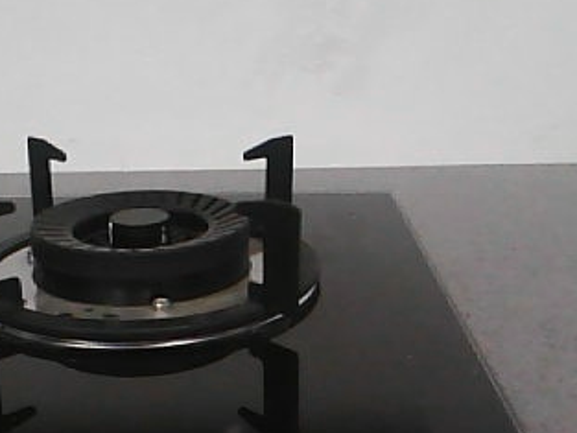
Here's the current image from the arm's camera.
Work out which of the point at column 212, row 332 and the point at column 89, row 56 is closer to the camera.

the point at column 212, row 332

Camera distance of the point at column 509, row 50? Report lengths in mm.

716 mm

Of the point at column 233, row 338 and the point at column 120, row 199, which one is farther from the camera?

the point at column 120, row 199

